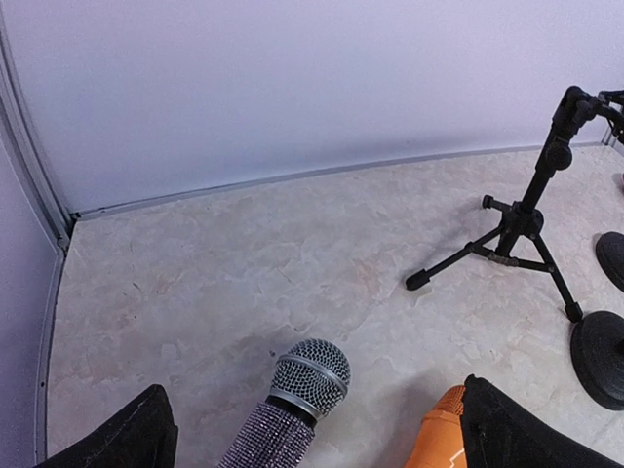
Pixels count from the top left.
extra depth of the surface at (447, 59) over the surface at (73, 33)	6.2 inches
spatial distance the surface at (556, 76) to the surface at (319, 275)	22.3 inches
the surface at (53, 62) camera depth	9.9 inches
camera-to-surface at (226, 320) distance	10.7 inches
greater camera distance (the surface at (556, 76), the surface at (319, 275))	the surface at (556, 76)
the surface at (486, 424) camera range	3.0 inches
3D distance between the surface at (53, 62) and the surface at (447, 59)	18.6 inches
